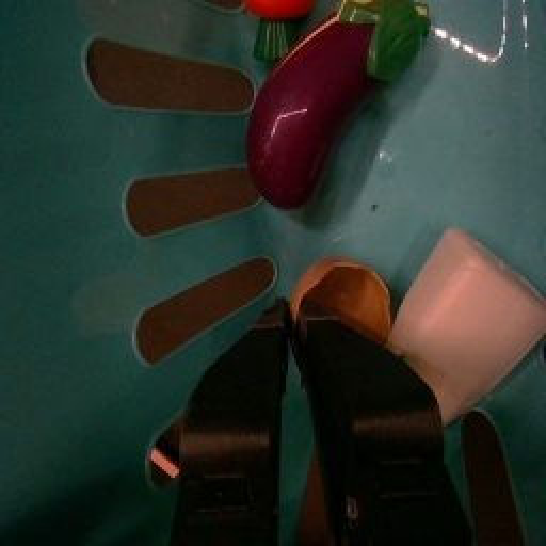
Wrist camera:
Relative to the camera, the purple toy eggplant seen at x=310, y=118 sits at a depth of 12.3 centimetres.
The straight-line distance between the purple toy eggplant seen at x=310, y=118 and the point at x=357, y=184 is 3.8 centimetres.
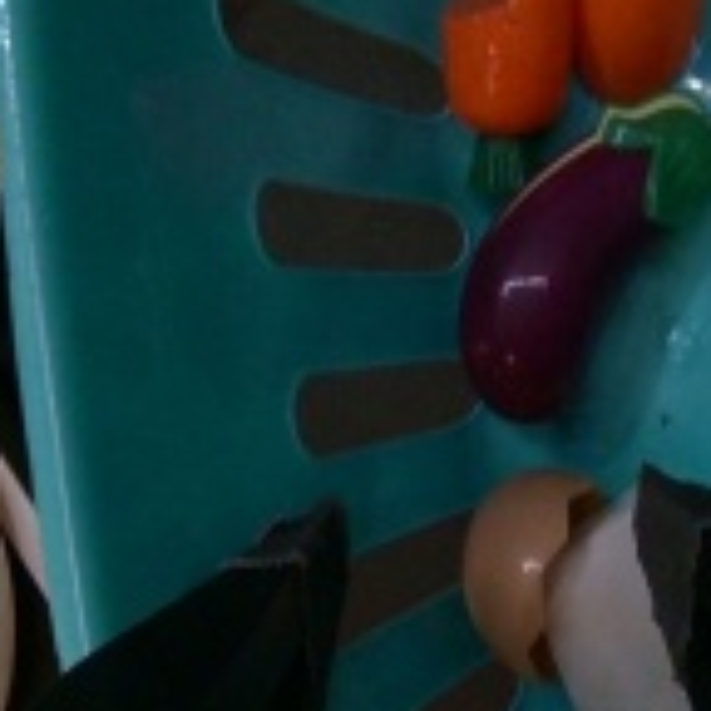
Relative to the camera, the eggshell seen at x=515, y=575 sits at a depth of 18.4 centimetres.
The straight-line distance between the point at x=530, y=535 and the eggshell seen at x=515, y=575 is 0.8 centimetres.
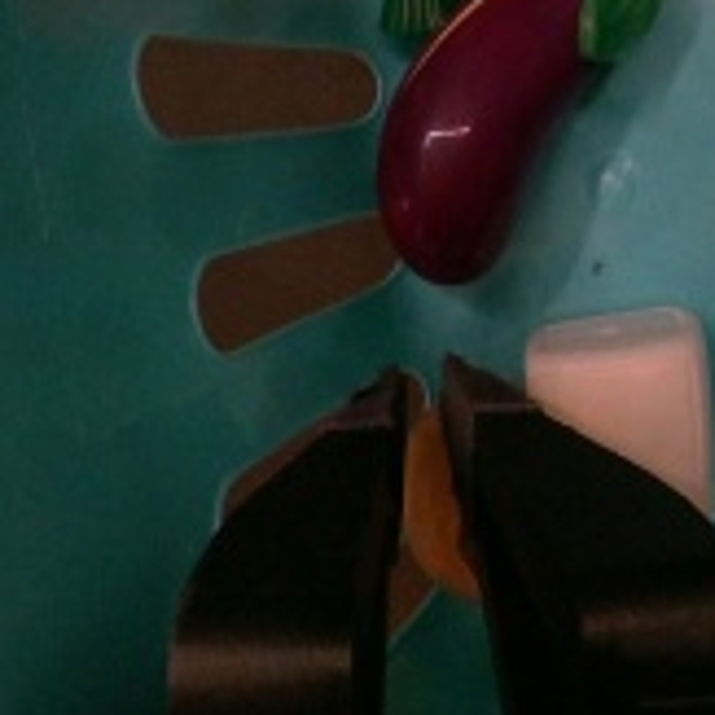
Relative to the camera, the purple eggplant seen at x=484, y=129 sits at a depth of 14.5 centimetres.
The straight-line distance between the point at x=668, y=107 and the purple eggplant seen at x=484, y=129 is 5.0 centimetres.
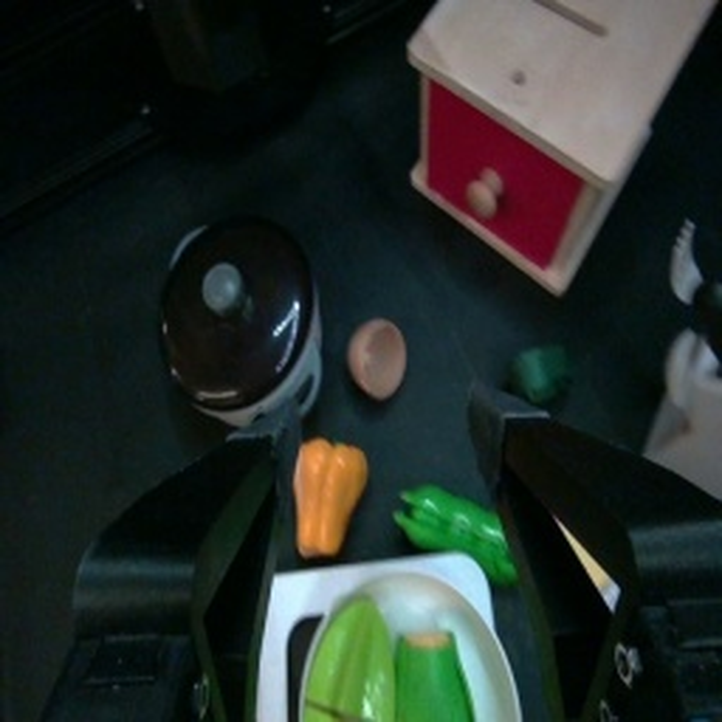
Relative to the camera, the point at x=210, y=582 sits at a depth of 7.7 centimetres.
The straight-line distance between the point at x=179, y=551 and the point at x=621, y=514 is 7.5 centimetres.
